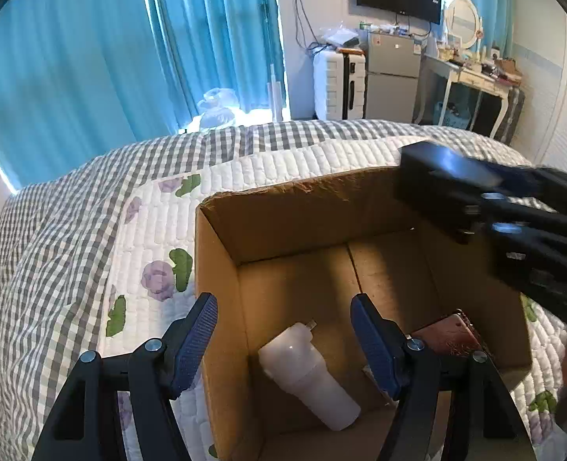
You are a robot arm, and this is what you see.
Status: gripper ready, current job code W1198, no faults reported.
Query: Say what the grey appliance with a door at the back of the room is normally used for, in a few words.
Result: Keeping food and drinks cold.
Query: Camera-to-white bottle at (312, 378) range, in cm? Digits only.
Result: 15.1
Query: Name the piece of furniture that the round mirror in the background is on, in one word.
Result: Table
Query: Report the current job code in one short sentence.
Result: The current job code is W1198.
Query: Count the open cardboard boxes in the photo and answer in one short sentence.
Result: There is one open cardboard box.
